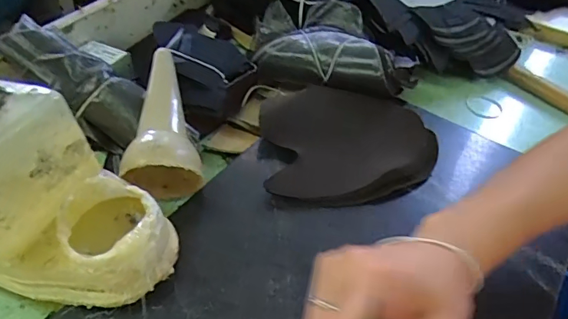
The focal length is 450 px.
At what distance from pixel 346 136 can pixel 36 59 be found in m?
0.312

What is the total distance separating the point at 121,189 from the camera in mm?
350

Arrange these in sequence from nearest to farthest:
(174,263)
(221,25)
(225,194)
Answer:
(174,263) → (225,194) → (221,25)

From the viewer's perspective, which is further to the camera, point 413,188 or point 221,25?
point 221,25

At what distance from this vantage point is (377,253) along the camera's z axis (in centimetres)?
25.2

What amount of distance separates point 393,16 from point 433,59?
7.4cm

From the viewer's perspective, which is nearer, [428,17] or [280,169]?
[280,169]

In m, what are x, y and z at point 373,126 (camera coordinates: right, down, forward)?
(0.091, -0.034, 0.463)

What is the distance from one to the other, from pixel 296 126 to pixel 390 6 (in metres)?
0.235

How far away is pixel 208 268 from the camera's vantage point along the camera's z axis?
0.357 meters

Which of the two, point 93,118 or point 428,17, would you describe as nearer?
point 93,118

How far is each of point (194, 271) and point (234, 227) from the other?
0.053 metres

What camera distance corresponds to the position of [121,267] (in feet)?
1.009

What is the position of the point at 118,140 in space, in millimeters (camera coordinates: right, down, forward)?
(-164, -19, 448)

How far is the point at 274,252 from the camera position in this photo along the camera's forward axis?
37.2cm

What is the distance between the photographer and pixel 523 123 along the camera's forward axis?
555 mm

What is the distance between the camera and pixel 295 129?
1.485 feet

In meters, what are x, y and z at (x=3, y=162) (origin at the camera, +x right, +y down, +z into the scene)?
(-0.185, 0.002, 0.298)

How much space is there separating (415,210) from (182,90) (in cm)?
25.6

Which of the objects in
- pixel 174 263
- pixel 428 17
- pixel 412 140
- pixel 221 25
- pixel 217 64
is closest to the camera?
pixel 174 263

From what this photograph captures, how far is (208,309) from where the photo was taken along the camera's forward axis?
0.334 m

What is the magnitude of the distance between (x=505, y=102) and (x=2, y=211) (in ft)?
1.804

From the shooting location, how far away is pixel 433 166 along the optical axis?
455 mm
